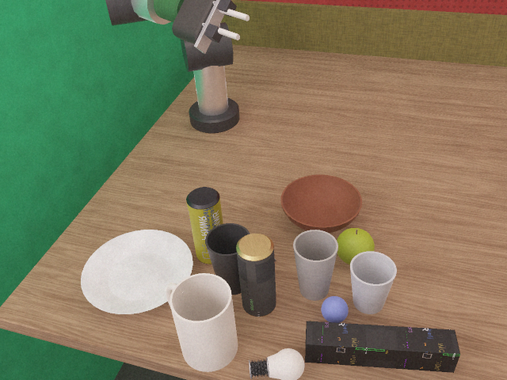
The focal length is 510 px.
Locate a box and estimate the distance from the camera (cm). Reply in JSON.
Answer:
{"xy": [382, 346], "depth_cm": 67.2}

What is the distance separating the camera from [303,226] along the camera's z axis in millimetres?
869

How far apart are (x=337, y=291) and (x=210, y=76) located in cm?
56.0

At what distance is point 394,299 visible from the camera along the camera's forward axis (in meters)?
0.79

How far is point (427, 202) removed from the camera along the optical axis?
0.95 meters

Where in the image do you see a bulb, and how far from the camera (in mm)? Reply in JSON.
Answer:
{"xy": [279, 366], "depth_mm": 670}

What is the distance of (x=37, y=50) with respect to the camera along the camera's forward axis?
0.97m

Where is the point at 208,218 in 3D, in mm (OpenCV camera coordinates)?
(-70, 44, 791)

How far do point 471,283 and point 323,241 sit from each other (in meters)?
0.25

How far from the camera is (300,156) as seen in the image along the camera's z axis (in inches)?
42.85

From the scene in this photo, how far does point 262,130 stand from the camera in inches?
46.29

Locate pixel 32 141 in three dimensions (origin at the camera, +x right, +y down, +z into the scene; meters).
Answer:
(-0.436, -0.096, 0.999)

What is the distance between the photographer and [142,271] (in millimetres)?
853

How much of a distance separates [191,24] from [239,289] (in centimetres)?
40.8

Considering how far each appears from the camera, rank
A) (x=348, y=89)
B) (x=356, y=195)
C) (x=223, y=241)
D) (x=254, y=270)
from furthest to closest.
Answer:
(x=348, y=89), (x=356, y=195), (x=223, y=241), (x=254, y=270)

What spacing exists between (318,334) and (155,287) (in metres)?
0.28

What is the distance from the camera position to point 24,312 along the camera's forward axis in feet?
2.65

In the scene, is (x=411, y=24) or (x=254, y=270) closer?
(x=254, y=270)

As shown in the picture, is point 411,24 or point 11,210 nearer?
point 11,210
